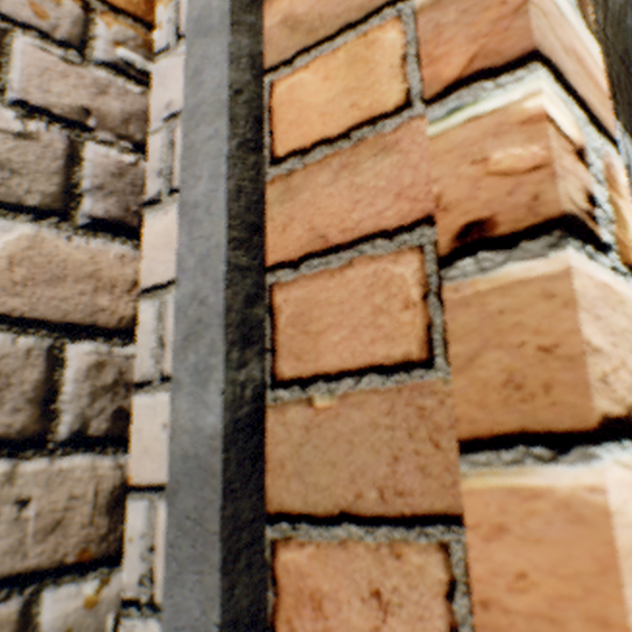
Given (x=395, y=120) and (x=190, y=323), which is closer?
(x=395, y=120)

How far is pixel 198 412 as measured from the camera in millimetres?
501

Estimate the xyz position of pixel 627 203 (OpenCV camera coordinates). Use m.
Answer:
(0.25, -0.09, 0.46)

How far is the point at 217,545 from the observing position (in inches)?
18.3

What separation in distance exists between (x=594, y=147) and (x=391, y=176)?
0.15 m

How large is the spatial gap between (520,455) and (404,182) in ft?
0.70

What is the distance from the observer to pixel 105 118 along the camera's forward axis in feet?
2.05

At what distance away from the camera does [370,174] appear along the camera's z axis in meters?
0.47

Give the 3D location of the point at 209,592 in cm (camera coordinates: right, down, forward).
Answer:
(-7, 19, 46)

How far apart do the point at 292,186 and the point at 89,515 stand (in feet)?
1.05

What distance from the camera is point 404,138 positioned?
1.49 feet

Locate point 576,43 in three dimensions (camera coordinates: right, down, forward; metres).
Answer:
(0.20, -0.21, 0.44)

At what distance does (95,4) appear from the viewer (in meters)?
0.63

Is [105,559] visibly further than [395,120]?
Yes

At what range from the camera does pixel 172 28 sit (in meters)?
0.66

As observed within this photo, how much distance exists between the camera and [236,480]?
19.0 inches

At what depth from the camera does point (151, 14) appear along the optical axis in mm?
685

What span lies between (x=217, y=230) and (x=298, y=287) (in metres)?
0.08

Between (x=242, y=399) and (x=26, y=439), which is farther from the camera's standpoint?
(x=26, y=439)

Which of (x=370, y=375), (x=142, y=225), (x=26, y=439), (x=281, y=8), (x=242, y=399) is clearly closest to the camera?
(x=370, y=375)

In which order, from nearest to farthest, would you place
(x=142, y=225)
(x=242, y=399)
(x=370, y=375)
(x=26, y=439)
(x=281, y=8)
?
(x=370, y=375) → (x=242, y=399) → (x=26, y=439) → (x=281, y=8) → (x=142, y=225)

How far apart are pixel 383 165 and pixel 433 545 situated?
0.27 metres

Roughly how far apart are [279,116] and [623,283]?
33 cm
